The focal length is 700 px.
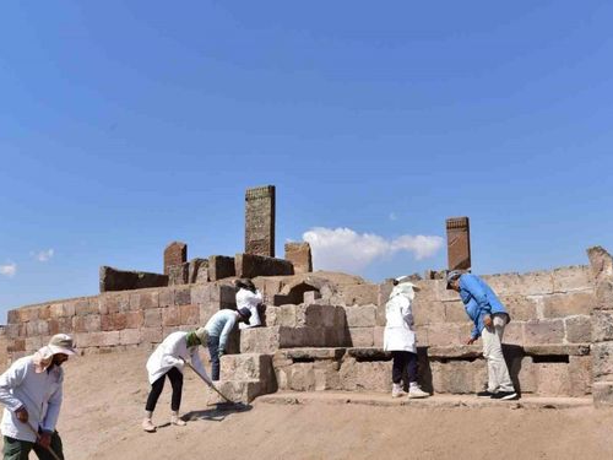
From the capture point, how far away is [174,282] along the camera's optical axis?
19688mm

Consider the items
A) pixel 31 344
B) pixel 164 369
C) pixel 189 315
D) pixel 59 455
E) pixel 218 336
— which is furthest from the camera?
pixel 31 344

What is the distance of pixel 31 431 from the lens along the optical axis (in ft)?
18.9

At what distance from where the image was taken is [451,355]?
852cm

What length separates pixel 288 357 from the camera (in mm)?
9880

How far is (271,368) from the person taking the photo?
9922 mm

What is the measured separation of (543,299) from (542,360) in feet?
8.89

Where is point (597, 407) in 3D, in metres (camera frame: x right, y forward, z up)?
(2.83, 6.87, -1.73)

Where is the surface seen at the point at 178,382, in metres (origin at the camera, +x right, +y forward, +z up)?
(-1.65, 8.98, -1.95)

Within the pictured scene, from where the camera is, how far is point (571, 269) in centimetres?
1088

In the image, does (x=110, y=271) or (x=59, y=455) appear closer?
(x=59, y=455)

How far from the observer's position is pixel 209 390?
990 cm

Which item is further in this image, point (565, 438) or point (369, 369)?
point (369, 369)

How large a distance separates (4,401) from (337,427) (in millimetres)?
3694

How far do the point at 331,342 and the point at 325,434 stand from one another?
11.8 ft

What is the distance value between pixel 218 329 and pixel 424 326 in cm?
326

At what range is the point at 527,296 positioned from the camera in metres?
10.9

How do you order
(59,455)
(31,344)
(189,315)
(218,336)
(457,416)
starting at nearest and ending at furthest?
(59,455)
(457,416)
(218,336)
(189,315)
(31,344)

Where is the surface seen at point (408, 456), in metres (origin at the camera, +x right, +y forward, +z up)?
(1.00, 6.90, -2.22)

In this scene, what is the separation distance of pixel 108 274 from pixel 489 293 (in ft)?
43.5

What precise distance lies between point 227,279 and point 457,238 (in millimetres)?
8743

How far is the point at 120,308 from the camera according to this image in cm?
1624
